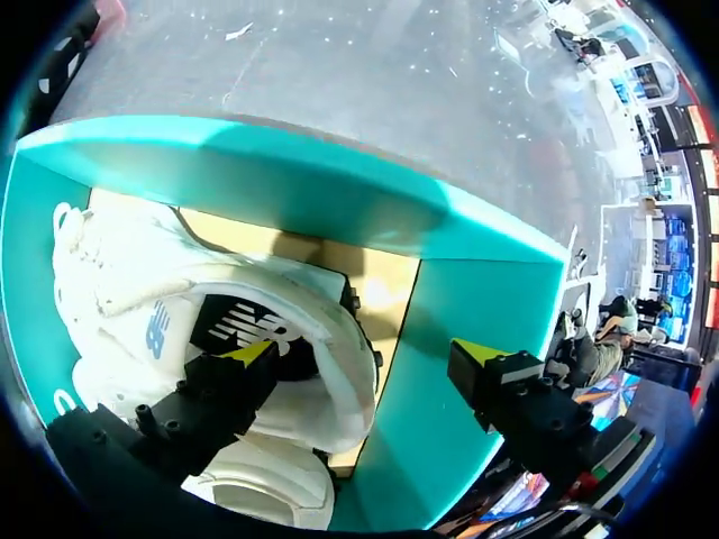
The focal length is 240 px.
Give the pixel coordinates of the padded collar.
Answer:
[337, 377]

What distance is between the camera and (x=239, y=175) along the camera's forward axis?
61 millimetres

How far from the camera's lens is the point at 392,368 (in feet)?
0.661

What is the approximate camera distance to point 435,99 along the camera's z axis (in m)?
0.210

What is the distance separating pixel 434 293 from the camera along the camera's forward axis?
0.565 ft

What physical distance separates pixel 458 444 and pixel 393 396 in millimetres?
93

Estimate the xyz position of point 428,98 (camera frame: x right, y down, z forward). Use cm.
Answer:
(6.8, -17.2, 20.8)

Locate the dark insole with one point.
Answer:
[236,326]

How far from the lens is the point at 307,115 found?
0.589 feet

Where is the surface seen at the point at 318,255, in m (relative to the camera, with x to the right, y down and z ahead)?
(-0.036, -0.002, 0.182)

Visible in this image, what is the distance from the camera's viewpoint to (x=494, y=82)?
23.3 centimetres

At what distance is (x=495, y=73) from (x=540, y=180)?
0.576ft

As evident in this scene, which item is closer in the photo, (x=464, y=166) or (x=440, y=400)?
(x=440, y=400)

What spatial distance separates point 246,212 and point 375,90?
17.4 centimetres

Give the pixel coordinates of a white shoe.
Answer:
(146, 281)

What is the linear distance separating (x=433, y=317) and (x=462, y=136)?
193mm

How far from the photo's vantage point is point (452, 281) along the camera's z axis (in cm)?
15.4

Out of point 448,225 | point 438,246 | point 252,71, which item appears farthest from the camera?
point 252,71

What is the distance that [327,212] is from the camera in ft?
0.302

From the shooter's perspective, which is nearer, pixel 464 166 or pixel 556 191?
pixel 464 166
